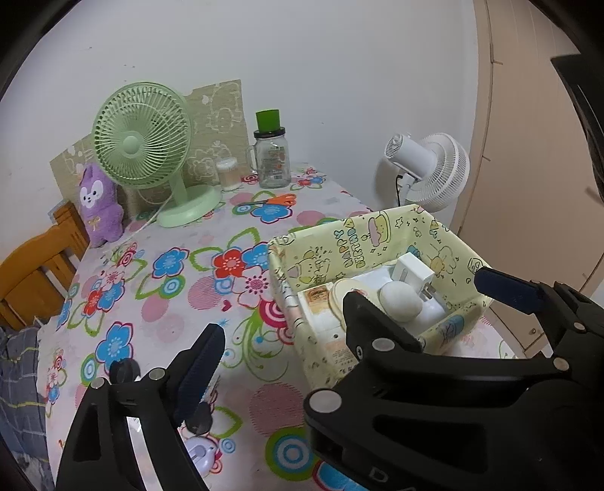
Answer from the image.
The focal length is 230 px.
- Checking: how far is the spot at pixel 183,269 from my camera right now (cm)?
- approx. 35.1 cm
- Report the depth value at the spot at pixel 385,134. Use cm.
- approx. 69.7 cm
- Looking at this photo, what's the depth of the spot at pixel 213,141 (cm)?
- approx. 52.2 cm
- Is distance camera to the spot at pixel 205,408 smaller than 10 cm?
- no
